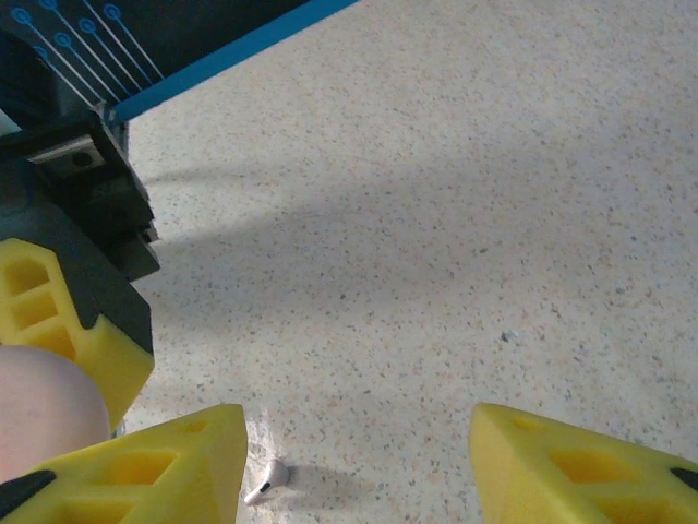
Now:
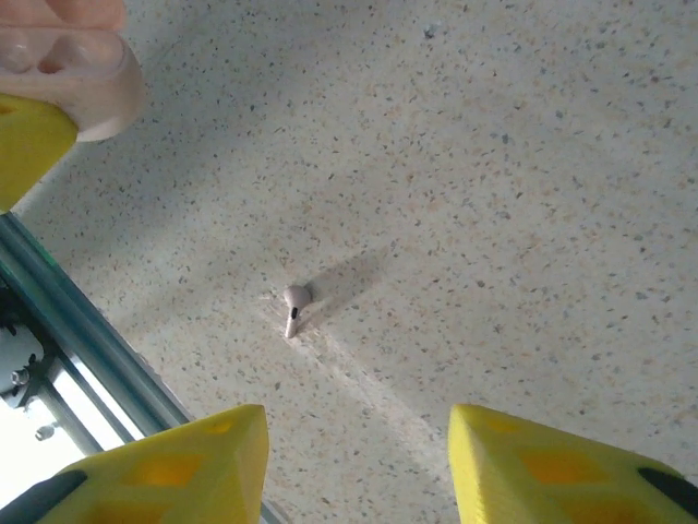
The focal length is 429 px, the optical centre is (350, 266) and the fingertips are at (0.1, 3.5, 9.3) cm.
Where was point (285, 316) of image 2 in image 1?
[255, 483]
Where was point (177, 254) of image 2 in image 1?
[212, 364]
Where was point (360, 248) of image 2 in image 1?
[353, 468]
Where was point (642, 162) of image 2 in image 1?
out of view
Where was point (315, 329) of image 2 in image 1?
[272, 512]
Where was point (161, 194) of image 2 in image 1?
[235, 310]
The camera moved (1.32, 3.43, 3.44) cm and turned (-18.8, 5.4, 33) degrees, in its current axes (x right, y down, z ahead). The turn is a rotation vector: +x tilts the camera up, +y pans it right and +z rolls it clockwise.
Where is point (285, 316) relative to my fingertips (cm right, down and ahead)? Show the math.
In image 1: (255, 483)
Lens distortion: small
Corrected for the turn = (255, 483) rotated by (18.8, -5.4, -33) degrees = (311, 359)
Shift in y = 359 − 316 = 43 px
Pixels from centre = 359 − 266 = 93 px
Depth = (focal length × move down − pixels from centre × move ahead) ÷ shift = (429 × 3.43 − 93 × 3.44) ÷ 43 = (1471.47 − 319.92) ÷ 43 = 1151.55 ÷ 43 = 26.8 cm
Right of the camera = (x − centre x) × depth ÷ focal length = (285 − 350) × 26.8 ÷ 429 = -4.1 cm
Down from the camera = (y − centre y) × depth ÷ focal length = (316 − 266) × 26.8 ÷ 429 = 3.1 cm
From the fingertips = (right, down, depth) − fingertips = (-4.1, 3.1, 26.8) − (0.1, 3.5, 9.3) = (-4.2, -0.4, 17.5) cm
Between the fingers? no
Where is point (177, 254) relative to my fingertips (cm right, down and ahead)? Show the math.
In image 1: (212, 364)
Lens distortion: small
Corrected for the turn = (212, 364) rotated by (18.8, -5.4, -33) degrees = (212, 299)
Shift in y = 299 − 254 = 45 px
Pixels from centre = 299 − 266 = 33 px
Depth = (focal length × move down − pixels from centre × move ahead) ÷ shift = (429 × 3.43 − 33 × 3.44) ÷ 45 = (1471.47 − 113.52) ÷ 45 = 1357.95 ÷ 45 = 30.2 cm
Right of the camera = (x − centre x) × depth ÷ focal length = (177 − 350) × 30.2 ÷ 429 = -12.2 cm
Down from the camera = (y − centre y) × depth ÷ focal length = (254 − 266) × 30.2 ÷ 429 = -0.8 cm
From the fingertips = (right, down, depth) − fingertips = (-12.2, -0.8, 30.2) − (0.1, 3.5, 9.3) = (-12.3, -4.3, 20.9) cm
Between the fingers? no
